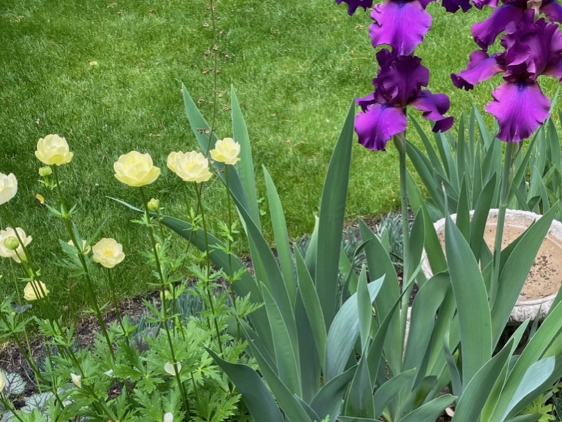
What distance is the weathered stone planter located at (541,266) from the camera at? Answer in a sentence.
=> The camera is 151.1 cm from the weathered stone planter located at (541,266).
I want to know how far the purple iris bloom cluster located at (532,23) is from the camera. Answer in a sentence.
=> The camera is 99.8 cm from the purple iris bloom cluster located at (532,23).
